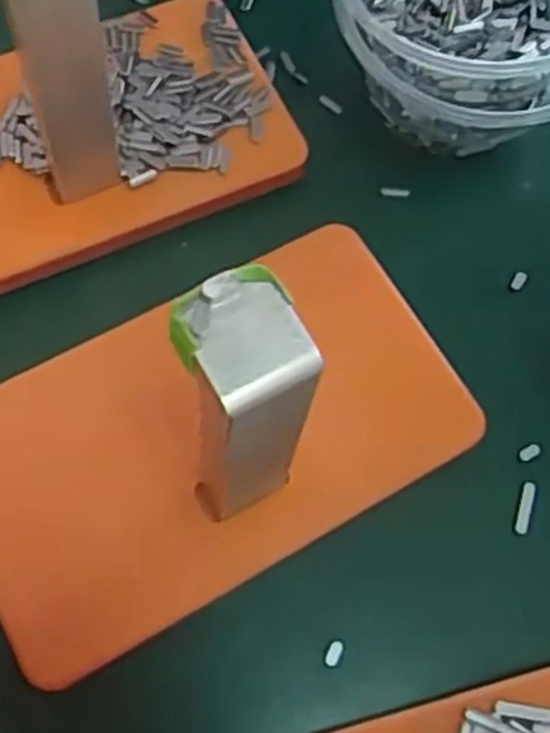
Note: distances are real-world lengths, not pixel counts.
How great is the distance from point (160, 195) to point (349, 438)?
11.8 cm

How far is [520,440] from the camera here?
332mm

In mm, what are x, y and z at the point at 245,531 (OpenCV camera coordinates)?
(-10, 54, 301)

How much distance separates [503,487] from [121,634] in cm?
14.2

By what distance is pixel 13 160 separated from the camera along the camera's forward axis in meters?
0.34

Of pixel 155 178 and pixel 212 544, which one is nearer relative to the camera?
pixel 212 544

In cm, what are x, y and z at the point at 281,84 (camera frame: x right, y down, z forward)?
(0.3, -12.3, 38.1)

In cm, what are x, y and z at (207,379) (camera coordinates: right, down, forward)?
(-1.5, 0.3, 20.1)

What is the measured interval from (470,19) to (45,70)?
0.17 metres

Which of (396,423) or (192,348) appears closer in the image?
(192,348)

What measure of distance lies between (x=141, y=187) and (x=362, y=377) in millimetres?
113

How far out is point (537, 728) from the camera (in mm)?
285

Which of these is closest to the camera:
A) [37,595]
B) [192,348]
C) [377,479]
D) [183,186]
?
[192,348]

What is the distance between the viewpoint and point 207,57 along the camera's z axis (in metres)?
0.36

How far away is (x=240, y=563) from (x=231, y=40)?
0.21 metres

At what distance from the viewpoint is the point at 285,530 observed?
304mm

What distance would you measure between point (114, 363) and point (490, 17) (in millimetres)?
205

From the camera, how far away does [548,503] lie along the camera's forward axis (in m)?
0.33

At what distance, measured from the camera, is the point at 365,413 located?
31.5 cm

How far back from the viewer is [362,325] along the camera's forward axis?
0.32 m

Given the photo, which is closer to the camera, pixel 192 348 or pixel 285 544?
pixel 192 348

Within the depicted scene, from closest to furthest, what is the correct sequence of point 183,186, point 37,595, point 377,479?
1. point 37,595
2. point 377,479
3. point 183,186

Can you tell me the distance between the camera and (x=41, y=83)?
286 millimetres
